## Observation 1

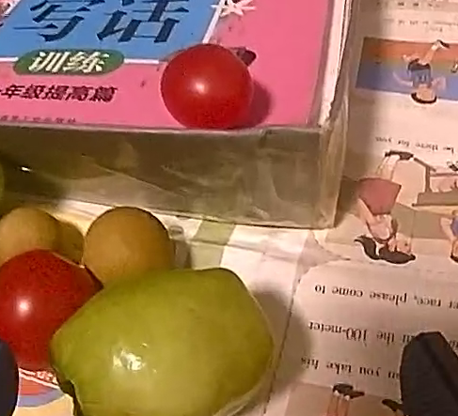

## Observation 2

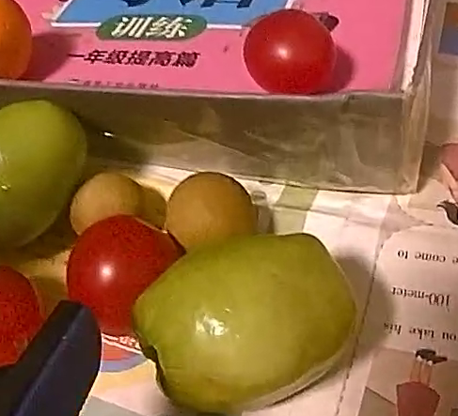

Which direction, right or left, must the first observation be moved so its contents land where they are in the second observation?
Right
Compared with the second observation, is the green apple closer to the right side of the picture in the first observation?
No
